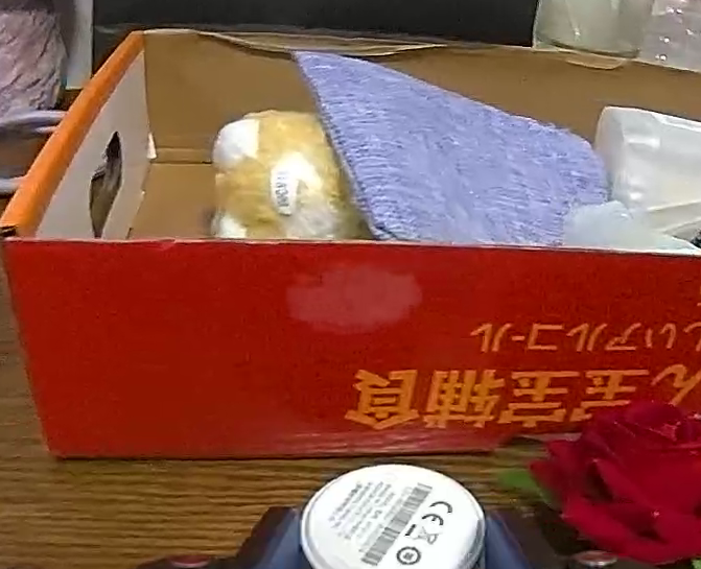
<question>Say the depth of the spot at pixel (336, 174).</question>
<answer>About 229 millimetres.</answer>
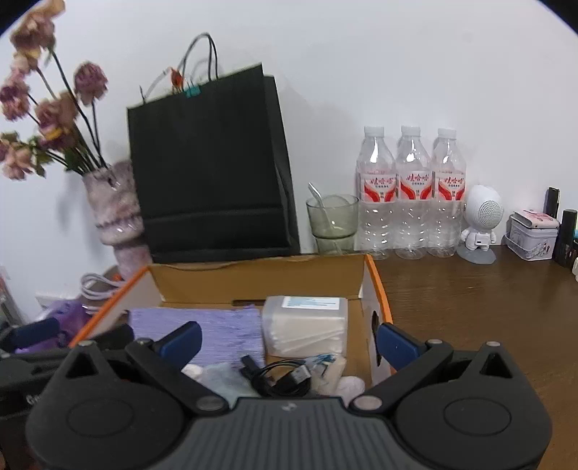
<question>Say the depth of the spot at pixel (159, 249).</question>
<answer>About 427 millimetres.</answer>
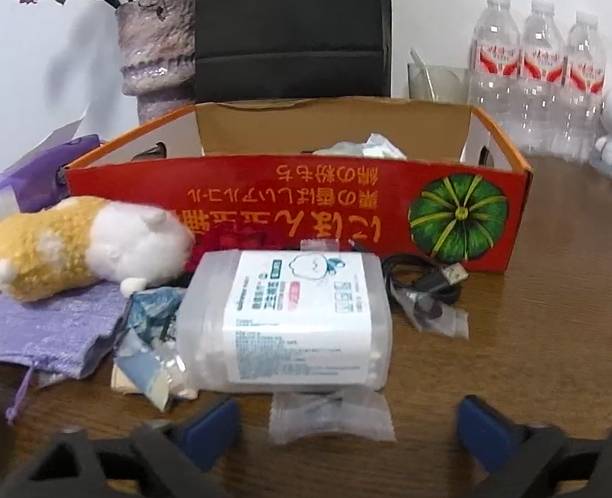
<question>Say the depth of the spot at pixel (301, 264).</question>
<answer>About 173 millimetres.</answer>
